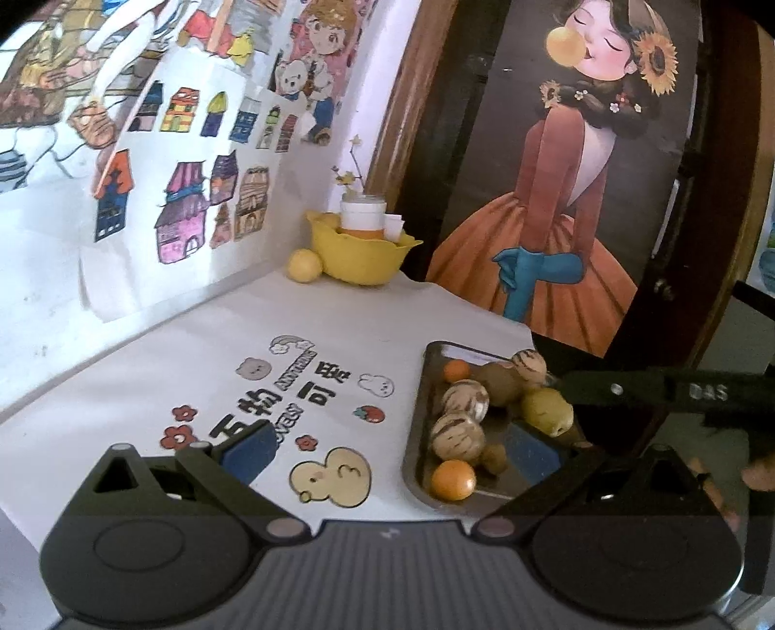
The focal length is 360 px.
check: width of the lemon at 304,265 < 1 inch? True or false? false
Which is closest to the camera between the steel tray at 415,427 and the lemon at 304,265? steel tray
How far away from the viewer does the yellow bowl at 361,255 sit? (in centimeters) 59
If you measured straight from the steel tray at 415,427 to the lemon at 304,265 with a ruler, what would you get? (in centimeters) 36
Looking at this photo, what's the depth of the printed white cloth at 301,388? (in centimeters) 35
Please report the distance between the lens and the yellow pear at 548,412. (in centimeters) 35
